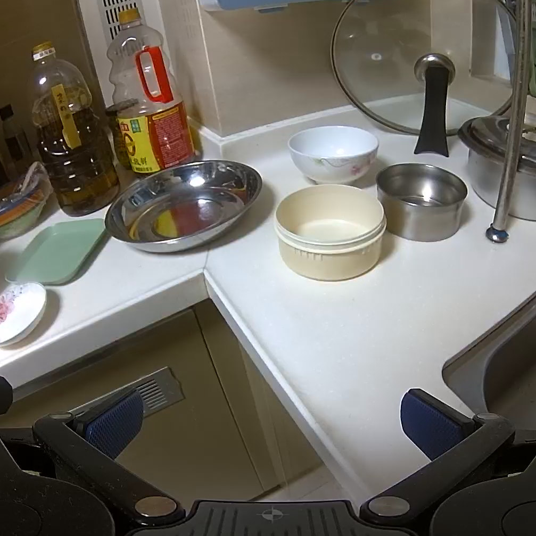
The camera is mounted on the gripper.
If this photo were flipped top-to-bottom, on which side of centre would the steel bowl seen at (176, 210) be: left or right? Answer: left
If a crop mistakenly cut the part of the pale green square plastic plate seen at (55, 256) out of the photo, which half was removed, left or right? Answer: left
